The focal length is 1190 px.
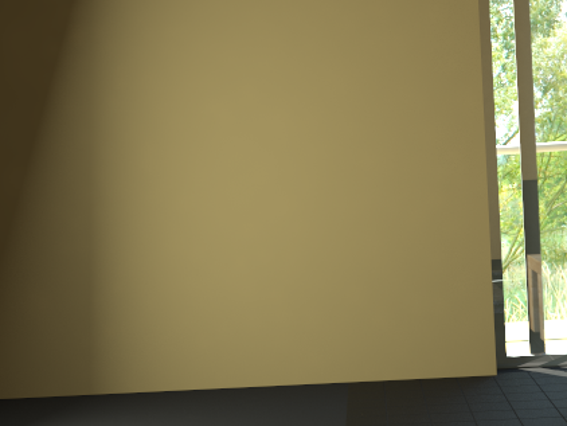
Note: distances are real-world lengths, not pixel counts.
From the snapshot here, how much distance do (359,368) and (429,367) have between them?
0.30 m

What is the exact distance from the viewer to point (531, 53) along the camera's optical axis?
5.23m

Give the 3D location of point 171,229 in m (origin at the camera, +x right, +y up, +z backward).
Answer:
(-0.49, -0.07, -5.19)

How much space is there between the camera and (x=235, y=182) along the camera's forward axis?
5162mm

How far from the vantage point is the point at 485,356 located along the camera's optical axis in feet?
16.8

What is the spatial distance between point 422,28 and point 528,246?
3.48ft

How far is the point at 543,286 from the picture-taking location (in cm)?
526

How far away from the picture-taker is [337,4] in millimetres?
5103

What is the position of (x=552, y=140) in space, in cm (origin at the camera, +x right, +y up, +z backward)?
(117, 31, -523)

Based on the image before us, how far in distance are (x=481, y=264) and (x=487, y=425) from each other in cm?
108

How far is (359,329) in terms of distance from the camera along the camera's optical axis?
16.9 feet

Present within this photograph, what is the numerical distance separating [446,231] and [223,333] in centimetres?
106

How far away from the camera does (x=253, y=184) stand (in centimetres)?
516

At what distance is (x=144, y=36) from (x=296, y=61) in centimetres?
66

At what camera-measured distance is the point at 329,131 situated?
513cm

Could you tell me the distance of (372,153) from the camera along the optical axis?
16.8 feet

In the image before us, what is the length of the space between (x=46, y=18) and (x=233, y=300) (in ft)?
4.81

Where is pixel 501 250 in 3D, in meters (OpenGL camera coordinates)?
(0.96, -0.17, -5.27)
